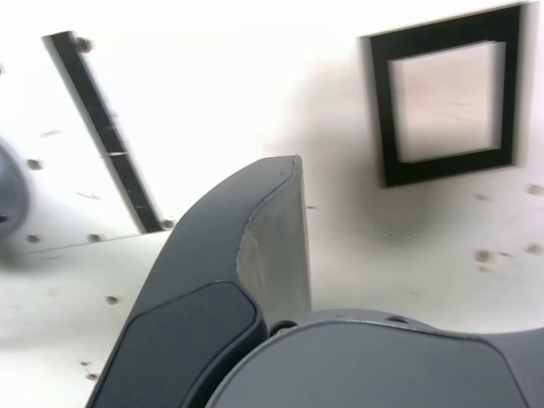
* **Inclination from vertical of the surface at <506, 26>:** 90 deg
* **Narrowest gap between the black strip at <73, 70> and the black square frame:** 6.8 in
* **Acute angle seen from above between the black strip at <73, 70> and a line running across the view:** 75 deg
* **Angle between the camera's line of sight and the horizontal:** 59 deg
